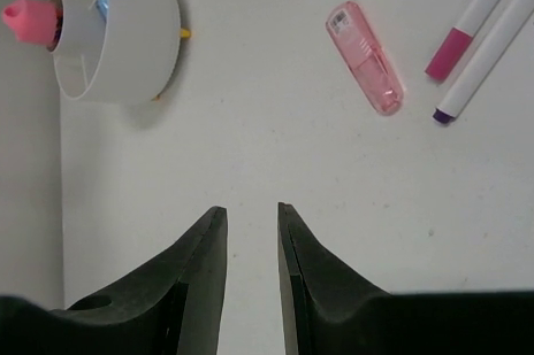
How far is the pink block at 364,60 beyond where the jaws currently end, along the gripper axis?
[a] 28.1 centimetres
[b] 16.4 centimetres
[b]

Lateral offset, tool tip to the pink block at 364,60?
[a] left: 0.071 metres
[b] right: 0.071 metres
[b]

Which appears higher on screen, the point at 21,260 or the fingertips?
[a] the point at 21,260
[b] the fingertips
[b]

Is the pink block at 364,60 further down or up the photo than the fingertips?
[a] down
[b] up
[b]

